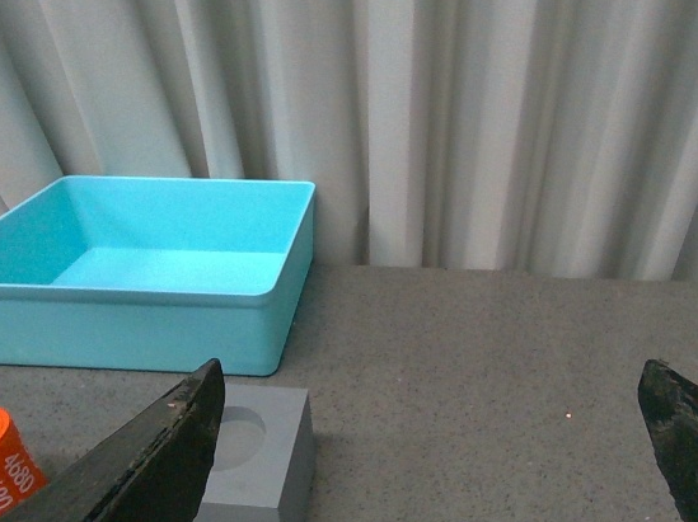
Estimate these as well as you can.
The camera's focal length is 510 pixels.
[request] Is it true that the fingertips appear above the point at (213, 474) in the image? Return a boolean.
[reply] True.
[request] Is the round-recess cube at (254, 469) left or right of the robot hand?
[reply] Left.
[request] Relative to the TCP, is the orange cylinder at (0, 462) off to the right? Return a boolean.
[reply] False
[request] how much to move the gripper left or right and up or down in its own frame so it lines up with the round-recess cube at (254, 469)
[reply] 83 mm to the left and 189 mm down.
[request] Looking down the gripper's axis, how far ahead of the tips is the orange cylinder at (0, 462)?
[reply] 131 mm.
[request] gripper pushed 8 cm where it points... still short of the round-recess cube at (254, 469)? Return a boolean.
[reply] True
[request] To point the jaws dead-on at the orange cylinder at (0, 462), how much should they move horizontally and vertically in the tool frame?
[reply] 246 mm to the left and 199 mm down.
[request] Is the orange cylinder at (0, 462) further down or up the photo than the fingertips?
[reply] Down.
